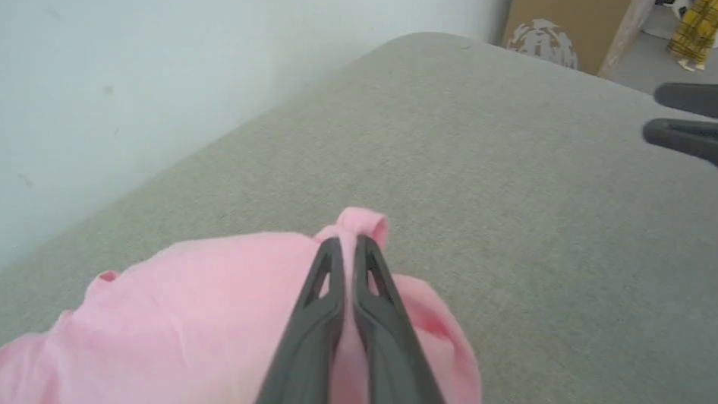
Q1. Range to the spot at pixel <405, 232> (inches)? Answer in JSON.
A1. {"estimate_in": 11}

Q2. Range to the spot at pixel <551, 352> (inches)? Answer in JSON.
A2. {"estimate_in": 9}

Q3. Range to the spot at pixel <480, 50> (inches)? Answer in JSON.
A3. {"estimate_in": 18}

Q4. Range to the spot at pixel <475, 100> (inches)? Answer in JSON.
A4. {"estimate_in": 15}

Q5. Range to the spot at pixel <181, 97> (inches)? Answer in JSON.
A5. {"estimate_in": 19}

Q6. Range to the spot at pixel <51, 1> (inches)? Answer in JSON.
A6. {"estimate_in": 13}

